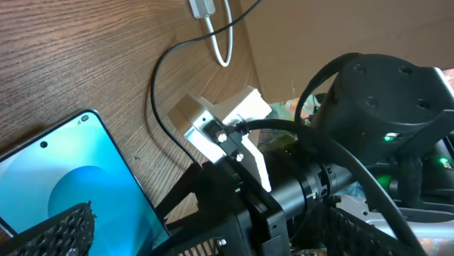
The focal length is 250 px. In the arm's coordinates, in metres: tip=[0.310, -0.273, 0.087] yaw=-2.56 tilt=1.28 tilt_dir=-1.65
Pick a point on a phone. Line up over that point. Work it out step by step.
Phone: pixel (63, 170)
Going straight down, the gripper lands at: (43, 220)
Gap right in the image ≈ -0.003 m
Gap up in the image ≈ 0.027 m
Image right, in the arm's axes = (cos(yaw), sin(yaw)) = (cos(-2.56), sin(-2.56)) = (-0.836, -0.549)
Image up, in the arm's axes = (-sin(yaw), cos(yaw)) = (0.549, -0.836)
Move = gap right × image right + gap up × image up = -0.003 × (-0.836, -0.549) + 0.027 × (0.549, -0.836) = (0.017, -0.021) m
Goal = tip + move = (0.310, -0.273) + (0.017, -0.021) = (0.327, -0.294) m
Length of the move = √(0.017² + (-0.021)²) = 0.027 m
Lined up already (within 0.02 m)? 0.027 ≥ 0.02, so no
